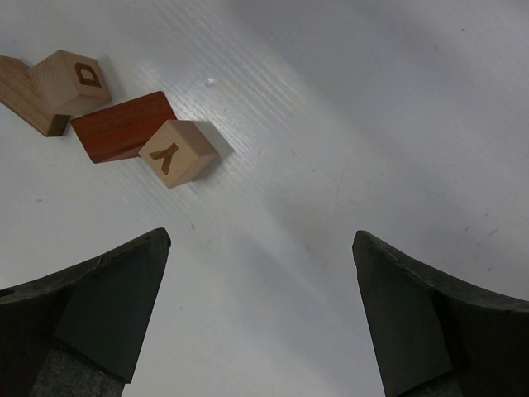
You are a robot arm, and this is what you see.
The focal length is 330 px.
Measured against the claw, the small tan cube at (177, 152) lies left.
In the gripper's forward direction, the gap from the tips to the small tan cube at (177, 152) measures sixty-one millimetres.
